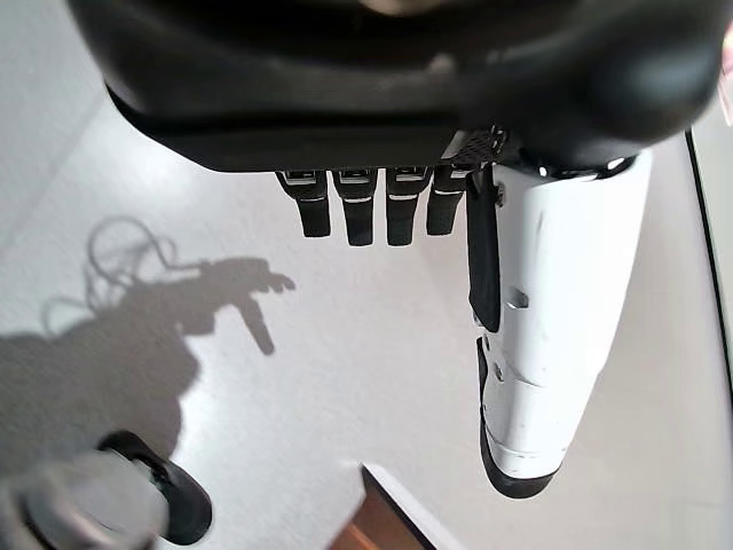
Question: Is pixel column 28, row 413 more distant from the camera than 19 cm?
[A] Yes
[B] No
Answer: A

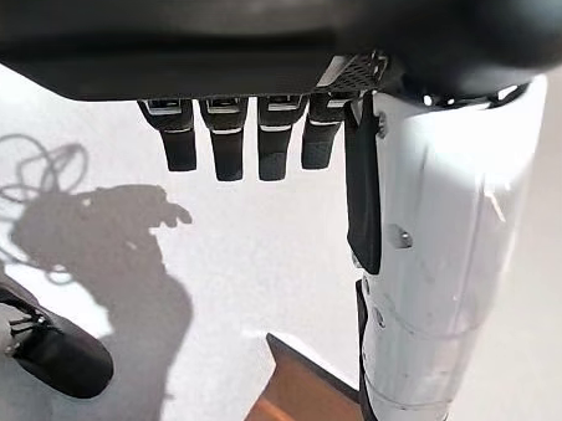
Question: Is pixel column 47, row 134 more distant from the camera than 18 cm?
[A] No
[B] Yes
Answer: B

